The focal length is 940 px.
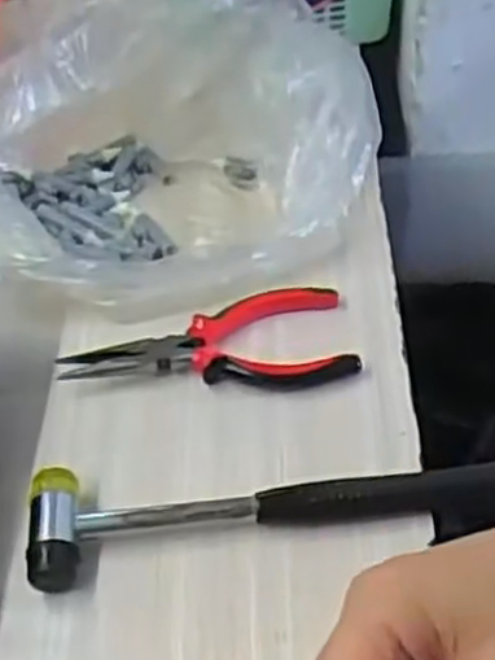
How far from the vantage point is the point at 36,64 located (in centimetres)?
57.2

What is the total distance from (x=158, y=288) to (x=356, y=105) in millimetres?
169

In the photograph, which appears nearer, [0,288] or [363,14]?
[0,288]

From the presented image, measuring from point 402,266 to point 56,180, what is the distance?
323 mm

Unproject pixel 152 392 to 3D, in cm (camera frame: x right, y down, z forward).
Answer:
(-5.2, 3.4, 51.0)

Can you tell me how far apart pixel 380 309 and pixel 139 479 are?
0.554ft

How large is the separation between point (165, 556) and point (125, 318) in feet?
0.543

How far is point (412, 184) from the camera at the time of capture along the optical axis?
0.770m

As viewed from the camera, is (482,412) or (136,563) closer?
(136,563)

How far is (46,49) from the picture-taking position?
1.876 ft

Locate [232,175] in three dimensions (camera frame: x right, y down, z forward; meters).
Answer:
(-0.010, -0.103, 0.641)

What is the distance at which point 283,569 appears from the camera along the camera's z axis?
1.394ft

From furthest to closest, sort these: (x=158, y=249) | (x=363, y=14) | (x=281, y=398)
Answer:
(x=363, y=14) > (x=158, y=249) > (x=281, y=398)

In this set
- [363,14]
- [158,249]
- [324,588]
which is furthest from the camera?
[363,14]

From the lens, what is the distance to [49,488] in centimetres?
44.3

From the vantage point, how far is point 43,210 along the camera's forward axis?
1.991 feet

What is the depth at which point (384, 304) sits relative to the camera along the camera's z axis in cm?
54.5

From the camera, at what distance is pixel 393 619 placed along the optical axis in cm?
28.4

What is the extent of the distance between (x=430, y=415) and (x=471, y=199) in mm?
180

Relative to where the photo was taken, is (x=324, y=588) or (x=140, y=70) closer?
(x=324, y=588)

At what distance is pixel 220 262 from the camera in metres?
0.547

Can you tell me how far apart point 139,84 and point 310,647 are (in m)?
0.379

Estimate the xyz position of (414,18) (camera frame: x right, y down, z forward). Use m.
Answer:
(0.117, -0.219, 0.686)
